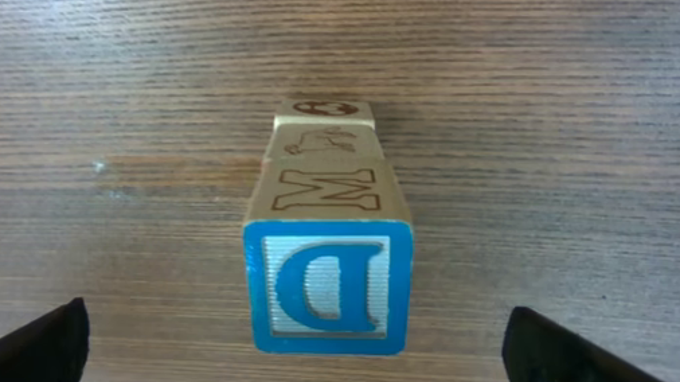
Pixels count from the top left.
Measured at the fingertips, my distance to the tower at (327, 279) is 2.1 centimeters.
